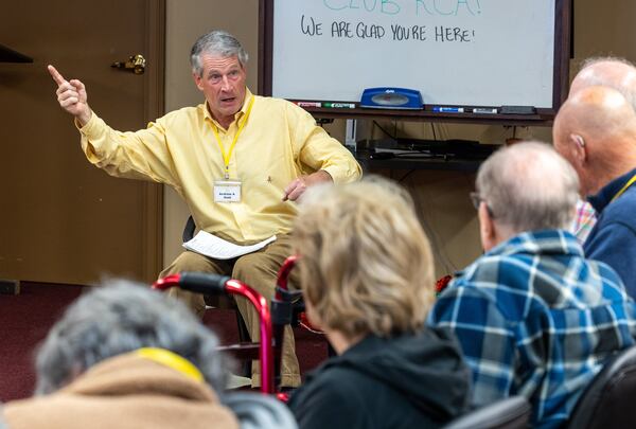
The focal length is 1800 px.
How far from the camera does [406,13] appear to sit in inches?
299

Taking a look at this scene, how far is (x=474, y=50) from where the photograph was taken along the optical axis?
755 centimetres

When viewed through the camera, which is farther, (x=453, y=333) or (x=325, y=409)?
(x=453, y=333)

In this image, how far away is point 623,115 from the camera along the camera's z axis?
4248 mm

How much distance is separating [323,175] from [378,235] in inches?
138

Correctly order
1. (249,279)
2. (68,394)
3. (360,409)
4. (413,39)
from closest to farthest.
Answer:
(68,394), (360,409), (249,279), (413,39)

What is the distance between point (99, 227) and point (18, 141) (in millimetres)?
650

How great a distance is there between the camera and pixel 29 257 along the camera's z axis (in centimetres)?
1007

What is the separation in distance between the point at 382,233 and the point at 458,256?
6690 millimetres

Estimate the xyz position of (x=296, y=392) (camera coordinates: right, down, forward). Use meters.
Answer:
(-0.03, 0.27, 2.72)

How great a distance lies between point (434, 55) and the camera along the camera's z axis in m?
7.59

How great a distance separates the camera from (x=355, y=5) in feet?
25.1

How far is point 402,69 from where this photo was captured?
300 inches

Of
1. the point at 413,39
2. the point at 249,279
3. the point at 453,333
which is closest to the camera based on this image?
the point at 453,333

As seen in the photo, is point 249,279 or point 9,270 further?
point 9,270

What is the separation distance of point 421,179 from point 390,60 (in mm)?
1606

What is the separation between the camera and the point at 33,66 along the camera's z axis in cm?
964

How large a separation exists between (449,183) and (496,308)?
6.22m

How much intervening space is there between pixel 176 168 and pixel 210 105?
0.27m

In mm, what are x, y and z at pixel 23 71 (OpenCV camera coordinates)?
(-1580, -769, 9661)

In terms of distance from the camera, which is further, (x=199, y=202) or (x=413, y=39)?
(x=413, y=39)

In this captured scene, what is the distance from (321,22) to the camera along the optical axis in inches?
301

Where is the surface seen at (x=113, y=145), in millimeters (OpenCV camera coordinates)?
(-703, -238, 6199)
